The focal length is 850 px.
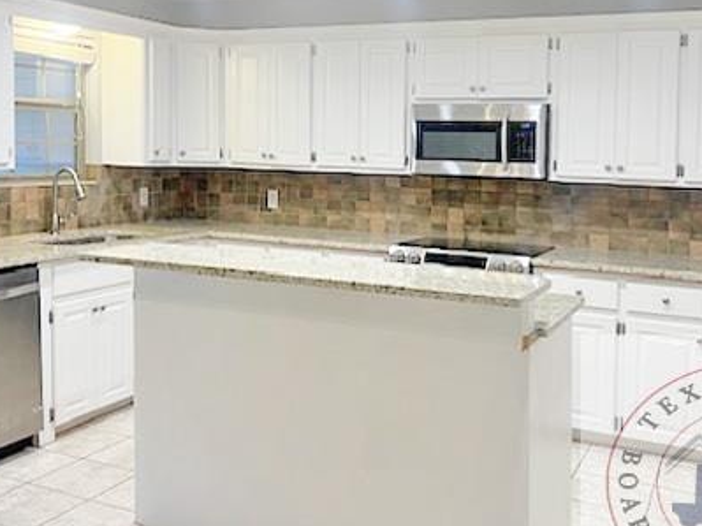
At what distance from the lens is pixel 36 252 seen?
419cm

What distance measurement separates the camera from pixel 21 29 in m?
4.74

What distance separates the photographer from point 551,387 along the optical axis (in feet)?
9.64

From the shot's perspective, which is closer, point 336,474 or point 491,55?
point 336,474

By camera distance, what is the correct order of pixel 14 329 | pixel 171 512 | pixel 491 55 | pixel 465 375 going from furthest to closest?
pixel 491 55 > pixel 14 329 > pixel 171 512 > pixel 465 375

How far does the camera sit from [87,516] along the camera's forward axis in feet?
11.5

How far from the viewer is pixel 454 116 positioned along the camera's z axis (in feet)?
16.0

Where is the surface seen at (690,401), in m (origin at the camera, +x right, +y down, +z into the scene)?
(1.68, 0.68, 4.29)

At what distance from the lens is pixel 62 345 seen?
4306 mm

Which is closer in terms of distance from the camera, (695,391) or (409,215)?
(695,391)

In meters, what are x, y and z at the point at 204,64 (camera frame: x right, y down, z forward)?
(-0.97, -1.32, 5.54)

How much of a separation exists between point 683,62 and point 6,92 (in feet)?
11.4

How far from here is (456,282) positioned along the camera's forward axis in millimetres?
2681

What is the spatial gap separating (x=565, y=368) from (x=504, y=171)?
1.90m

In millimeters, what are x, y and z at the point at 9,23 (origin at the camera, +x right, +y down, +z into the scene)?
(-1726, -1209, 4197)

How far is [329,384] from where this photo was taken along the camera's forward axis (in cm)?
296

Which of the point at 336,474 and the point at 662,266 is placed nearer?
the point at 336,474

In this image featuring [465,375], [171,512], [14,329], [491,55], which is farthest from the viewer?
[491,55]

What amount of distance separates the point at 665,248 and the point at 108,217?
3436 millimetres

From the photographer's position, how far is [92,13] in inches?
185

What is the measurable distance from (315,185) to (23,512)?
2.92 meters

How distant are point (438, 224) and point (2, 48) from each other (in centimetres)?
274

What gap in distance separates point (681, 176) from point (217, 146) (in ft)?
9.49
